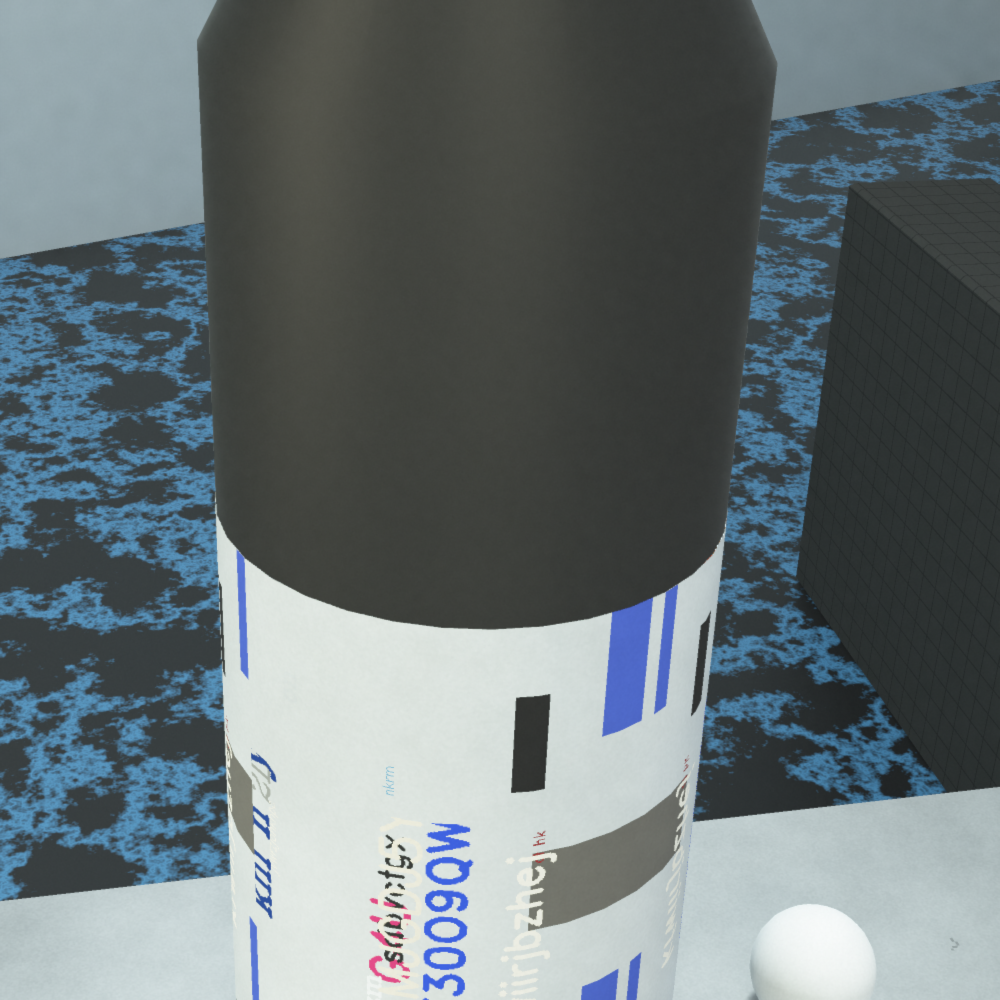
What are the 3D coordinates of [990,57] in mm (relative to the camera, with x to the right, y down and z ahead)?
(1116, -1007, 4124)

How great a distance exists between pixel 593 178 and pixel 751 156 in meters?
0.03

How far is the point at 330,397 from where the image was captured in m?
0.26

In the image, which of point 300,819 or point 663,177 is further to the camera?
point 300,819

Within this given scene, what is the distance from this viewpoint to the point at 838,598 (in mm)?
2032

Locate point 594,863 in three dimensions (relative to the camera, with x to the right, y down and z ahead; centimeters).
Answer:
(1.6, 6.1, 30.5)

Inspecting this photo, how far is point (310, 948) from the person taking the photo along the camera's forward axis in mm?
316

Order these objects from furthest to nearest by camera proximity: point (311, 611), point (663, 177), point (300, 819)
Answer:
point (300, 819) → point (311, 611) → point (663, 177)

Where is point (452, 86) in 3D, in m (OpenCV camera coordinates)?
(-0.006, -0.054, 0.238)

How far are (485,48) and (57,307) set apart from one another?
104.47 inches

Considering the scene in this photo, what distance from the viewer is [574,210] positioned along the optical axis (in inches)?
9.65

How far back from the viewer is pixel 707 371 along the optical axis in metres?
0.27

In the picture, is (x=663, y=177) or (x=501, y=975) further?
(x=501, y=975)

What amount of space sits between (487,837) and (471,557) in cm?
5.3

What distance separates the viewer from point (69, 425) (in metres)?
2.44

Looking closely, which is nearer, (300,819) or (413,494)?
(413,494)

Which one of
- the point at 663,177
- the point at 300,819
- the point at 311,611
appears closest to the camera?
the point at 663,177

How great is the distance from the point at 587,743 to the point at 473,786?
20mm

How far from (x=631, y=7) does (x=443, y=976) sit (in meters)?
0.16

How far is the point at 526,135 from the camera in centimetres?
23.9

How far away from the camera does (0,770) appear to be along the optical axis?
69.91 inches

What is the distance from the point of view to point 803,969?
40.2cm

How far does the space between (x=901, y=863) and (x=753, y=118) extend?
0.875 feet
